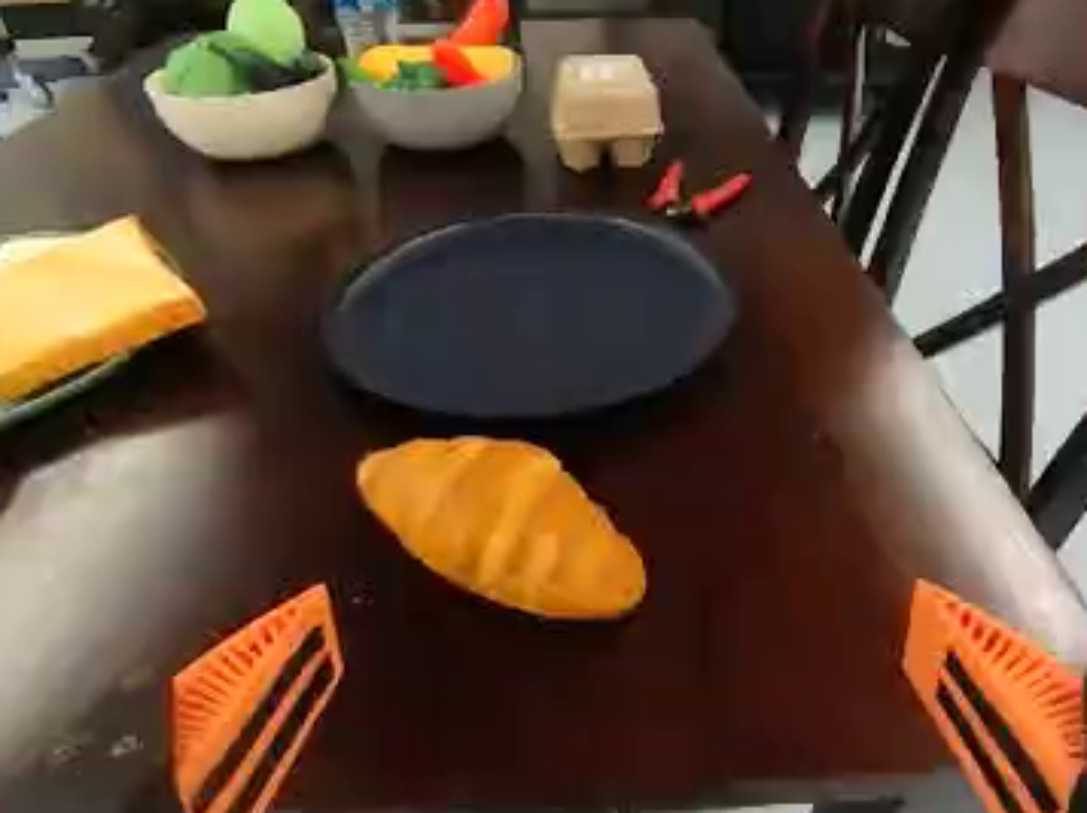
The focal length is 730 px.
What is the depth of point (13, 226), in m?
0.584
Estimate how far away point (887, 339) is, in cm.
45.8
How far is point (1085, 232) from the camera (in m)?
2.096
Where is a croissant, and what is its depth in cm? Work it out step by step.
Position in the image: (500, 528)
Endpoints: (448, 583), (562, 469)
Size in the image = √((562 − 448)² + (583 − 469)²) = 161 px
True size ≈ 6.5 cm
Distance from the camera = focal length × true size / size in the image = 730 × 6.5 / 161 = 29.5 cm
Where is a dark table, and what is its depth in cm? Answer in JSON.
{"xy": [796, 665], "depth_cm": 27.9}
